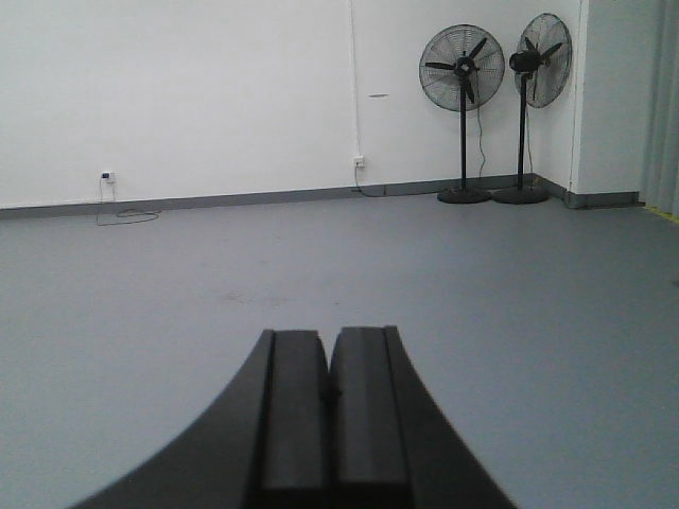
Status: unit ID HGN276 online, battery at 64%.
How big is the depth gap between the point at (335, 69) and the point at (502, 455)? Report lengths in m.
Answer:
2.41
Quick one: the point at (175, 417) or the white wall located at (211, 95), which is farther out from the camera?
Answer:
white wall located at (211, 95)
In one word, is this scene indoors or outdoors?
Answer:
Indoors
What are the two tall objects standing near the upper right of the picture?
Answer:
They are black pedestal fans.
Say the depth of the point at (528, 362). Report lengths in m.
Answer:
1.75
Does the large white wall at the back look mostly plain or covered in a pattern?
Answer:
It looks mostly plain.
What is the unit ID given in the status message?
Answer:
The unit ID is HGN276.
